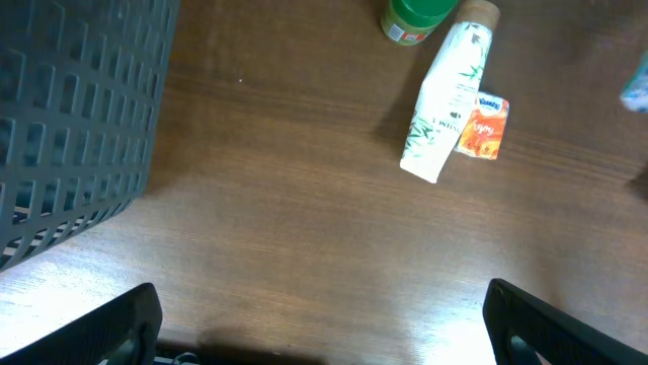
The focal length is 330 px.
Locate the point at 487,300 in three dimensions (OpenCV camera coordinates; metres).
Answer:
(0.047, 0.034, 0.096)

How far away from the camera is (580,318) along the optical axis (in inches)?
17.48

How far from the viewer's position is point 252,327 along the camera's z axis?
42.6cm

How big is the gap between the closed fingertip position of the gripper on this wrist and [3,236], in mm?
214

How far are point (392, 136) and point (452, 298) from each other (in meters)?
0.229

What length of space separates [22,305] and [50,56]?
37.8 cm

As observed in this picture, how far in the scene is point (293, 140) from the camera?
416 mm

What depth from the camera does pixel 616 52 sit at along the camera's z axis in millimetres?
428

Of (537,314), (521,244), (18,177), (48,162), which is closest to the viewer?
(537,314)

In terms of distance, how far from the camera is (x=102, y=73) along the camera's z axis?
26.2cm

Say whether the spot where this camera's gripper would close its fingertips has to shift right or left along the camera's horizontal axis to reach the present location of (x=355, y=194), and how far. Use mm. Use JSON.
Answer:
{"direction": "right", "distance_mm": 40}

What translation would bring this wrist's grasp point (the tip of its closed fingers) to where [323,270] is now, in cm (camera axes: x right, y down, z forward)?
(-0.2, 7.8, 33.1)

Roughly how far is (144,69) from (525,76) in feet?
1.506

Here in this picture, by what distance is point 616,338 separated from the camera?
1.468 feet

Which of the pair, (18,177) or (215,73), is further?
(215,73)

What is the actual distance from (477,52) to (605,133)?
22.3 cm

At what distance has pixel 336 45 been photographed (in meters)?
0.413

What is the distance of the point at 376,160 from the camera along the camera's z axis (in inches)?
16.61

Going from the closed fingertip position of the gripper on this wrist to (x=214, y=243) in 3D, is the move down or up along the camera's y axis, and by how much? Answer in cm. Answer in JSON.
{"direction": "down", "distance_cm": 4.3}

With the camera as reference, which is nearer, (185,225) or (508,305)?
(508,305)

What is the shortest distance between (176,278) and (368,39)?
0.389 metres

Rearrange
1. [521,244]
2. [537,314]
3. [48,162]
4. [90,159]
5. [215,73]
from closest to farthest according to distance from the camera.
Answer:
1. [537,314]
2. [48,162]
3. [90,159]
4. [215,73]
5. [521,244]

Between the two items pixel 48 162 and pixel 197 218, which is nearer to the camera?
pixel 48 162

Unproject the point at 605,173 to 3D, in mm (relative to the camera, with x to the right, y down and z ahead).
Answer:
(375, -13, 435)

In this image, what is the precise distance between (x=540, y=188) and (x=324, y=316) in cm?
33.2

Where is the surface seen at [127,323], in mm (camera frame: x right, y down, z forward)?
(-49, 34, 80)

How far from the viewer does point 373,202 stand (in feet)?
1.392
